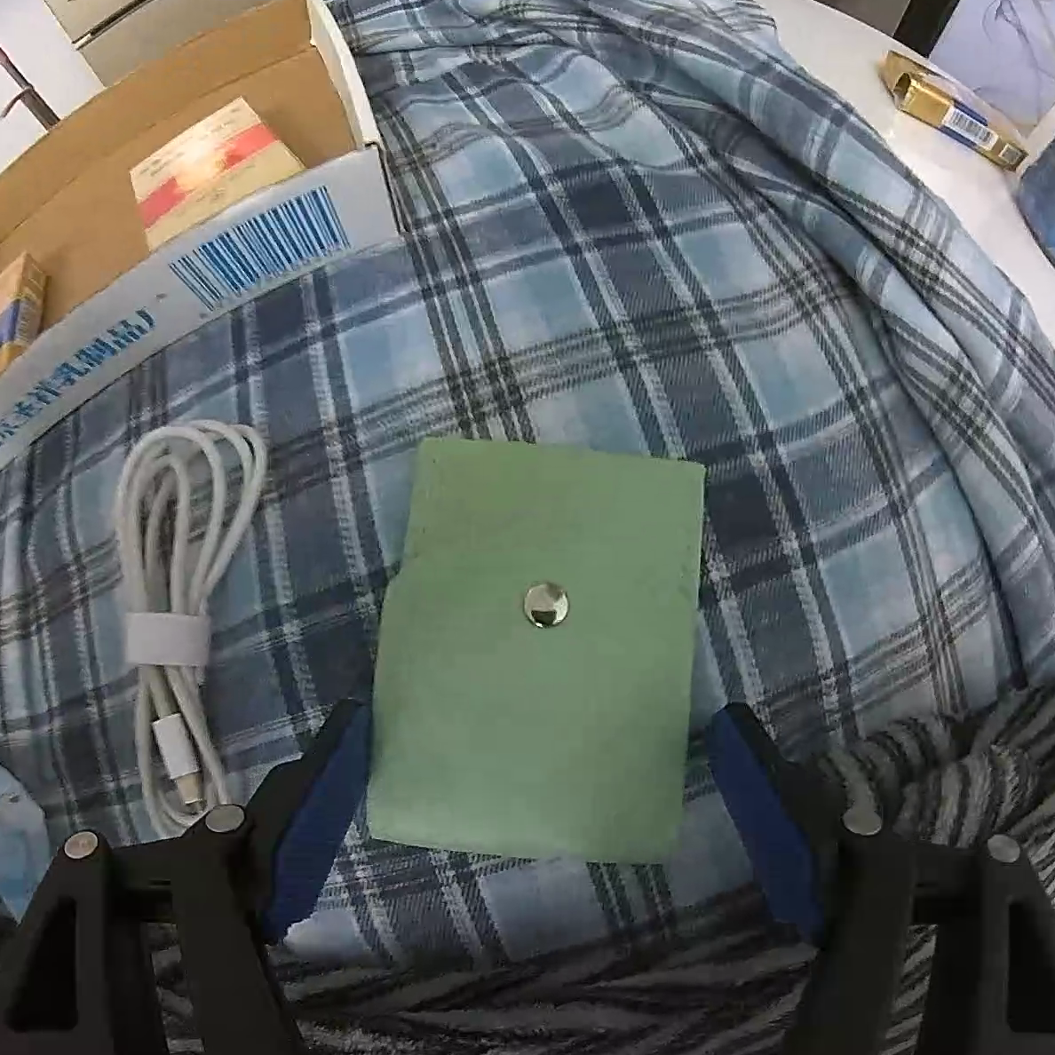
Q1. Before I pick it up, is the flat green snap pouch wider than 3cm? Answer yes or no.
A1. Yes.

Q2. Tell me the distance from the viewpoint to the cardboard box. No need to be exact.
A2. Approximately 11cm.

